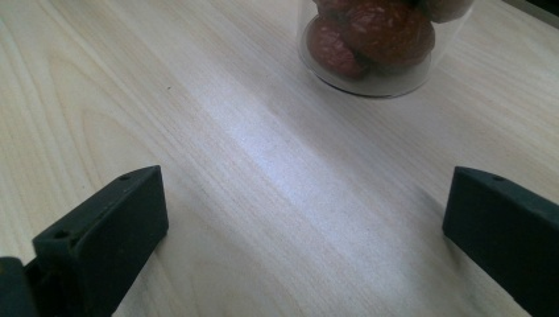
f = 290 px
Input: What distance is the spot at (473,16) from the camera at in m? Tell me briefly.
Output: 0.145 meters, roughly.
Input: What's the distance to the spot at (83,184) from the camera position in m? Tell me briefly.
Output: Somewhere near 0.104 meters.
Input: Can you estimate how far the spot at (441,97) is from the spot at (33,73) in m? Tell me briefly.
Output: ~0.181 meters
